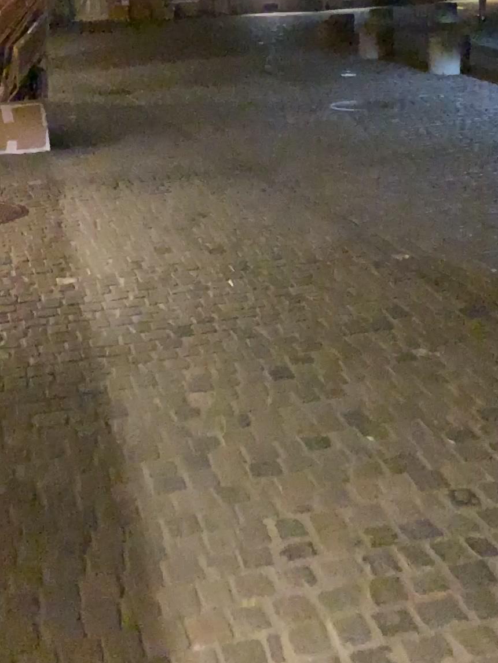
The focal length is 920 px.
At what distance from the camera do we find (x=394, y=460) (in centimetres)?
268

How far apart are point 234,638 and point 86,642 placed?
32cm

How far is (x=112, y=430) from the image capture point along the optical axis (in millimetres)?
2906

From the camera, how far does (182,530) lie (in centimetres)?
238

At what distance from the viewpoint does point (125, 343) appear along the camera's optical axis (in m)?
3.56

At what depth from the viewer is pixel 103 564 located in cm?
224

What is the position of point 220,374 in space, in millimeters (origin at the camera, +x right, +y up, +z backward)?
(-99, -151, -3286)

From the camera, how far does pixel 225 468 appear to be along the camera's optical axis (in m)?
2.67

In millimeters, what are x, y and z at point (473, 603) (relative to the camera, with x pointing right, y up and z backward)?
(504, -613, -2053)

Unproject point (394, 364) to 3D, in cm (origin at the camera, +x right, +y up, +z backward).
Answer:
(53, -12, -332)

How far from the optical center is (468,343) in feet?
11.5

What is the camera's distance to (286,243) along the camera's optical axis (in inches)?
187

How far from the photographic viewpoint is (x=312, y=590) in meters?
2.12
